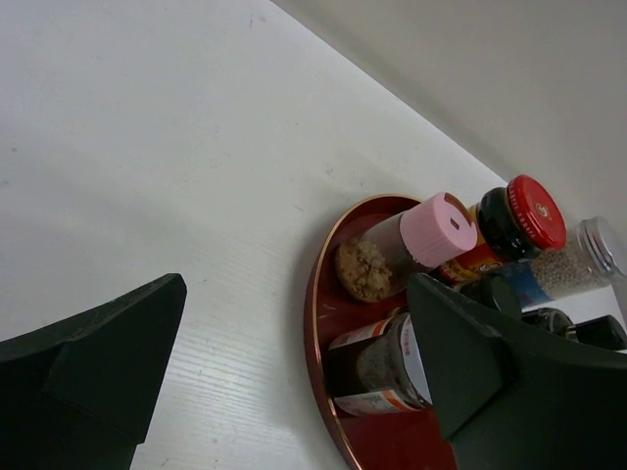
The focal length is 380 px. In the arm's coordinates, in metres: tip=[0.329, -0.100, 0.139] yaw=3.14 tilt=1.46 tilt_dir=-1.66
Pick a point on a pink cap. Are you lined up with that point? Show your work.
Pink cap: pixel (438, 230)
Where the gripper would land if it went straight down: (183, 353)
Offset right in the picture: about 0.123 m
Offset up in the picture: about 0.075 m
Picture right, in the arm's axes = (cos(yaw), sin(yaw)) = (cos(3.14), sin(3.14)) = (-1.000, 0.002)
Picture up, in the arm's axes = (-sin(yaw), cos(yaw)) = (-0.002, -1.000)
Move = offset right * picture right + offset up * picture up = 0.123 * (-1.000, 0.002) + 0.075 * (-0.002, -1.000) = (-0.123, -0.075) m
Goal = tip + move = (0.329, -0.100) + (-0.123, -0.075) = (0.206, -0.175) m
Length of the move = sqrt((-0.123)^2 + (-0.075)^2) = 0.144 m
Lined up (within 0.02 m)? 0.144 >= 0.02, so no
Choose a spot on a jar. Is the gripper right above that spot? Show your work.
Jar: pixel (412, 242)
Where the gripper would land if it went straight down: (183, 353)
Offset right in the picture: about 0.122 m
Offset up in the picture: about 0.076 m
Picture right, in the arm's axes = (cos(yaw), sin(yaw)) = (cos(3.14), sin(3.14)) = (-1.000, 0.002)
Picture up, in the arm's axes = (-sin(yaw), cos(yaw)) = (-0.002, -1.000)
Move = offset right * picture right + offset up * picture up = 0.122 * (-1.000, 0.002) + 0.076 * (-0.002, -1.000) = (-0.122, -0.076) m
Goal = tip + move = (0.329, -0.100) + (-0.122, -0.076) = (0.207, -0.176) m
Length of the move = sqrt((-0.122)^2 + (-0.076)^2) = 0.144 m
Lined up (within 0.02 m)? 0.144 >= 0.02, so no
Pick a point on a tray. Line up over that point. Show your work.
Tray: pixel (404, 441)
Where the gripper would land if it went straight down: (183, 353)
Offset right in the picture: about 0.185 m
Offset up in the picture: about -0.044 m
Picture right, in the arm's axes = (cos(yaw), sin(yaw)) = (cos(3.14), sin(3.14)) = (-1.000, 0.002)
Picture up, in the arm's axes = (-sin(yaw), cos(yaw)) = (-0.002, -1.000)
Move = offset right * picture right + offset up * picture up = 0.185 * (-1.000, 0.002) + (-0.044) * (-0.002, -1.000) = (-0.185, 0.044) m
Goal = tip + move = (0.329, -0.100) + (-0.185, 0.044) = (0.144, -0.056) m
Length of the move = sqrt((-0.185)^2 + 0.044^2) = 0.190 m
Already lined up (within 0.02 m)? 0.190 >= 0.02, so no
